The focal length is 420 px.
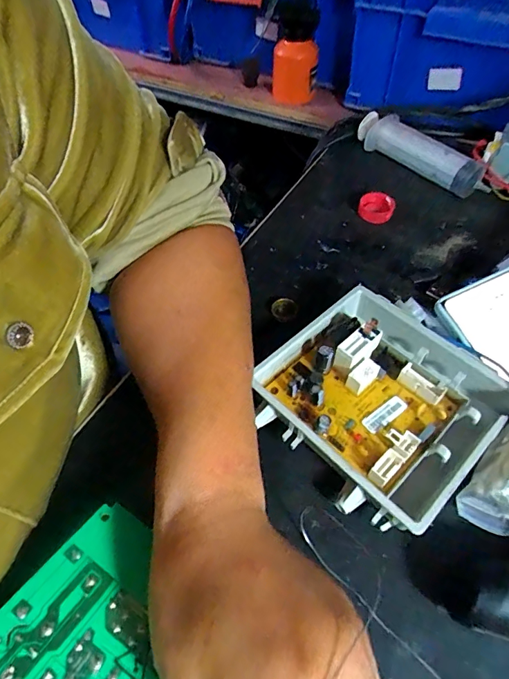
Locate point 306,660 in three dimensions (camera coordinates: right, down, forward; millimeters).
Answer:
(16, 96, 126)

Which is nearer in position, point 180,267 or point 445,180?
point 180,267

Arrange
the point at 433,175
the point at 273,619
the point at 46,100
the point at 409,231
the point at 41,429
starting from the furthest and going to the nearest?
1. the point at 433,175
2. the point at 409,231
3. the point at 41,429
4. the point at 46,100
5. the point at 273,619

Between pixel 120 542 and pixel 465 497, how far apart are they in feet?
0.569

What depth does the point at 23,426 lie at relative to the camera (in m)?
0.180

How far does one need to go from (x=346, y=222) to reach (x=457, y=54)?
13.18 inches

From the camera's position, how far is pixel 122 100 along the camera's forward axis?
0.681 ft

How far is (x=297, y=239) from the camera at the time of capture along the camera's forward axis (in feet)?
1.209

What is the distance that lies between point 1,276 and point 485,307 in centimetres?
28.8

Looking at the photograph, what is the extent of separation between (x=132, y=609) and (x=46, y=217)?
6.57 inches

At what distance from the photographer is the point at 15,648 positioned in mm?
162

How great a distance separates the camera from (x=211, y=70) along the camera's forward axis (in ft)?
2.309

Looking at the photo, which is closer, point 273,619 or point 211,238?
point 273,619

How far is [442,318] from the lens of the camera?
0.301 metres

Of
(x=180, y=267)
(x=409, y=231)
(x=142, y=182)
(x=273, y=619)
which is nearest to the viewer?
(x=273, y=619)

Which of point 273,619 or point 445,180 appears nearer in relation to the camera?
point 273,619

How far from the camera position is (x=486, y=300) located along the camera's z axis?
0.964 ft

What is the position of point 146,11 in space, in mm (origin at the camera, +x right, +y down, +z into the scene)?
(-171, -518, 668)

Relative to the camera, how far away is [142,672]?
0.169 metres

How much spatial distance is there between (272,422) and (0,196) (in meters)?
0.176

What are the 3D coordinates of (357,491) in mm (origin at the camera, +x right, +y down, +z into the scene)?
(54, 80, 221)

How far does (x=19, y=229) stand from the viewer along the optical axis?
15.2 centimetres

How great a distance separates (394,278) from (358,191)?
11.1 cm
